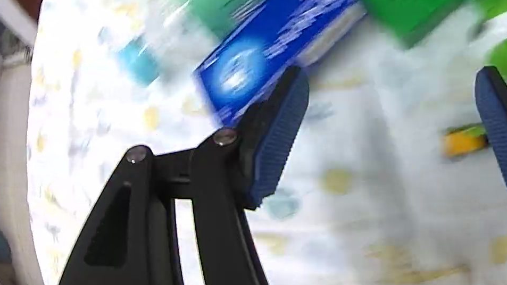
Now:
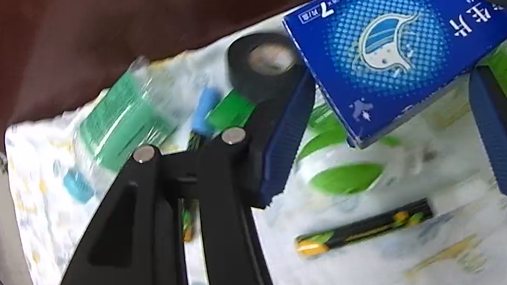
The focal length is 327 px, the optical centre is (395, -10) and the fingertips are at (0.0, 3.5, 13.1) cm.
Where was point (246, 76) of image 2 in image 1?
out of view
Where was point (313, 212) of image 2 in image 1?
[459, 103]
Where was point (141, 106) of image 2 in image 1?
out of view
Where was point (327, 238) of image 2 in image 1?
[482, 131]
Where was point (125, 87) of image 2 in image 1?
out of view
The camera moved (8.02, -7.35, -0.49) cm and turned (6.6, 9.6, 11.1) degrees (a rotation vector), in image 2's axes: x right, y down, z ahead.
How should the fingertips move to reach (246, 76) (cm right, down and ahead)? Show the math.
Match in image 1: out of view, so can't triangulate
Depth ~ 21.0 cm
Right of the camera ~ -10.7 cm
Down from the camera ~ 6.1 cm
From the fingertips = (right, down, depth) - fingertips = (-10.7, 6.1, 21.0) - (0.0, 3.5, 13.1) = (-10.7, 2.6, 7.9) cm
Between the fingers? no
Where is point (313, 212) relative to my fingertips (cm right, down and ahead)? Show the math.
Match in image 1: (459, 103)
Lens distortion: too large to triangulate
Depth ~ 18.3 cm
Right of the camera ~ -5.7 cm
Down from the camera ~ 15.5 cm
From the fingertips = (right, down, depth) - fingertips = (-5.7, 15.5, 18.3) - (0.0, 3.5, 13.1) = (-5.7, 12.0, 5.2) cm
Between the fingers? no
